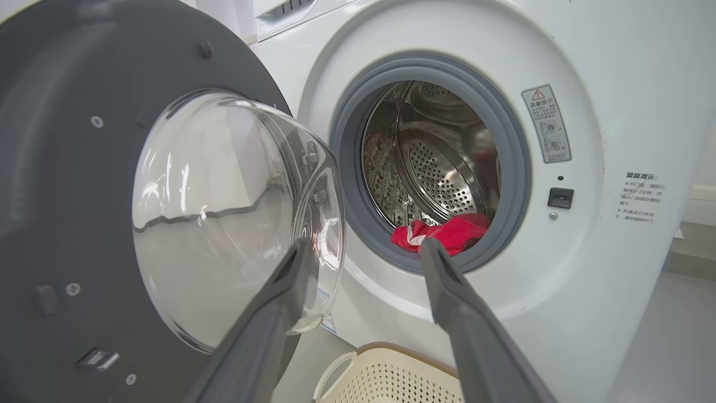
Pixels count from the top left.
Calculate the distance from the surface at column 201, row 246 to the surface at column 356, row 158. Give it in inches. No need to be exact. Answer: 14 inches
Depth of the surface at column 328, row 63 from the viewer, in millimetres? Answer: 435 millimetres
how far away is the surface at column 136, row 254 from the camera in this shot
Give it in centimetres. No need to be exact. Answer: 19 centimetres
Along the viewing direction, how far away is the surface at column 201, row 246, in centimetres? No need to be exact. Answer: 23 centimetres
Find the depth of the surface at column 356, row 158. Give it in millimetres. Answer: 538 millimetres
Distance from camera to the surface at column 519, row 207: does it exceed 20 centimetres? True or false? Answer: true
